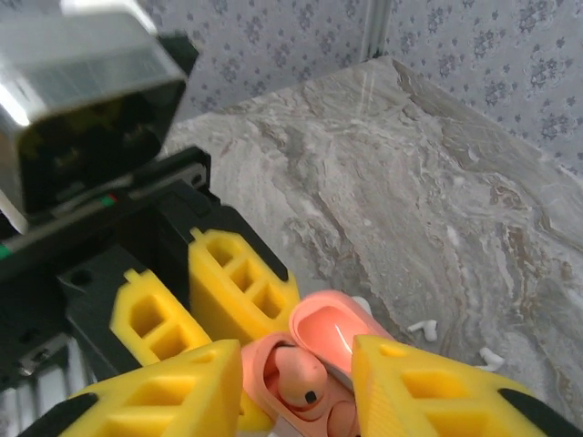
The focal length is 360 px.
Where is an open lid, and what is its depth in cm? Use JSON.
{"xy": [333, 332], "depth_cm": 11.1}
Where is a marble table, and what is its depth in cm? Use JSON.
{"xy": [438, 181], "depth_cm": 54.1}
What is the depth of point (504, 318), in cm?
40.1
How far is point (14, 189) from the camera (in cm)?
7.9
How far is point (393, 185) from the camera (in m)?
0.536
